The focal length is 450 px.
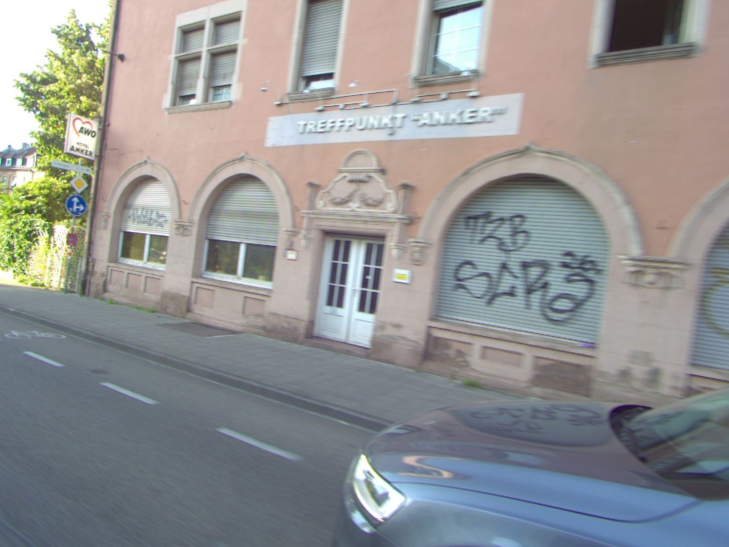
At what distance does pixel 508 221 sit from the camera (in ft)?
25.2

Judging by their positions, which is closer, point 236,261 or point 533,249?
point 533,249

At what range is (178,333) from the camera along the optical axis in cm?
890

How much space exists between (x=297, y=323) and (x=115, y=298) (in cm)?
648

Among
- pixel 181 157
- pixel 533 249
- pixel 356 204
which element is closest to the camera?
pixel 533 249

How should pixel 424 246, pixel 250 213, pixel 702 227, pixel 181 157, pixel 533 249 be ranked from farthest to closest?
1. pixel 181 157
2. pixel 250 213
3. pixel 424 246
4. pixel 533 249
5. pixel 702 227

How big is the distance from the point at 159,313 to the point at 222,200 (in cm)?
328

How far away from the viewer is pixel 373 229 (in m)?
8.57

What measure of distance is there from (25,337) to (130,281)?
5054 millimetres

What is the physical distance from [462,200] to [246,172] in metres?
5.13

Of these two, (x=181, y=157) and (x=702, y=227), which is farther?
(x=181, y=157)

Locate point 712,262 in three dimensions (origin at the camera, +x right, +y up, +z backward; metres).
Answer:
(4.70, 0.14, -6.39)

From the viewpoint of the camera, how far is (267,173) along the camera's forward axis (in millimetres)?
9948

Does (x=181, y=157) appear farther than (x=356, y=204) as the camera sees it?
Yes

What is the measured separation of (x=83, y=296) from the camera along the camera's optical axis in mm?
12822

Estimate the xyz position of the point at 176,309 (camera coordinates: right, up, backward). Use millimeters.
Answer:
(-4761, -876, -11055)

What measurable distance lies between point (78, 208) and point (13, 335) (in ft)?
22.5

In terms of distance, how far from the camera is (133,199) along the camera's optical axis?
1270cm

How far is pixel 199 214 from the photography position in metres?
11.0

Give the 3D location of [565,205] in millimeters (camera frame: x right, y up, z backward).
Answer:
(3150, 1023, -7307)

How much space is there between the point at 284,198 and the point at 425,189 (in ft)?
10.6

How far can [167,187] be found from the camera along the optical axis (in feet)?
38.0

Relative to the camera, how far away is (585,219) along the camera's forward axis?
7149mm
